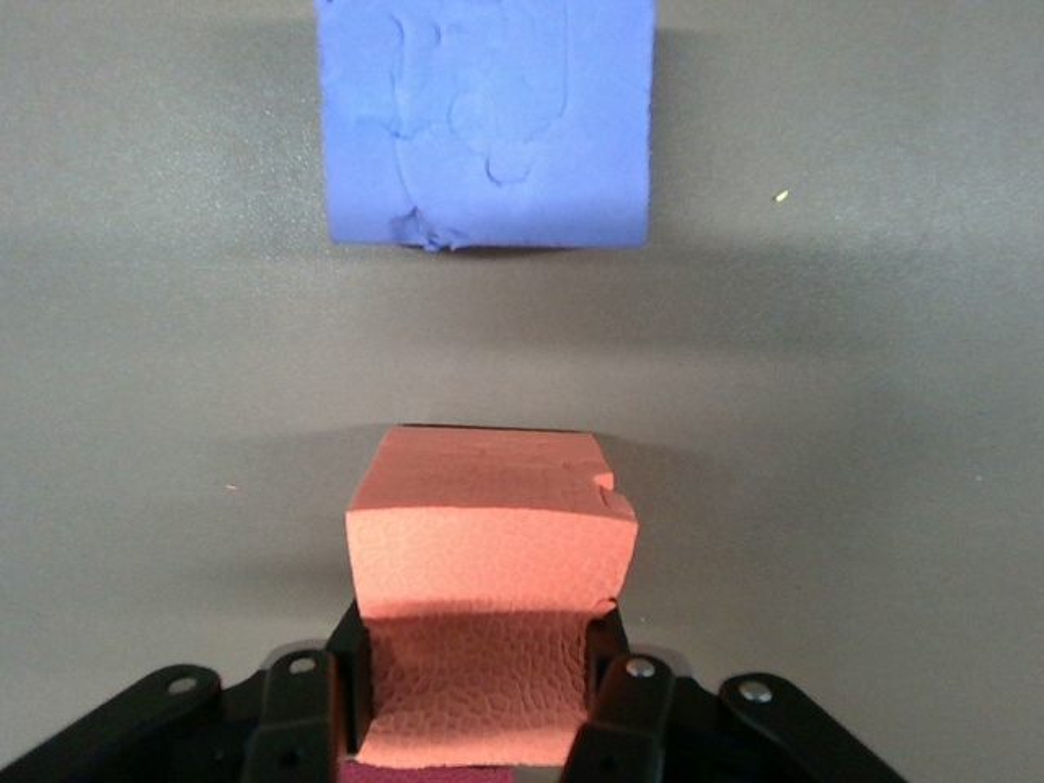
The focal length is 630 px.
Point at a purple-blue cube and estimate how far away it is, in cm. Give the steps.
Location: (486, 121)
Edge pixels: (323, 124), (648, 124)
Apparent size = 648 - 323 = 325 px
True size: about 6.0 cm
Depth = focal length * true size / apparent size = 630 * 6.0 / 325 = 11.6 cm
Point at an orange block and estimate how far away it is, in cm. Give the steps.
Location: (491, 537)
Edge pixels: (356, 597), (614, 597)
Apparent size = 614 - 356 = 258 px
True size: about 5.4 cm
Depth = focal length * true size / apparent size = 630 * 5.4 / 258 = 13.2 cm
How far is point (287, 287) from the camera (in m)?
0.180
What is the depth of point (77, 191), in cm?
17.2
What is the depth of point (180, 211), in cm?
17.4
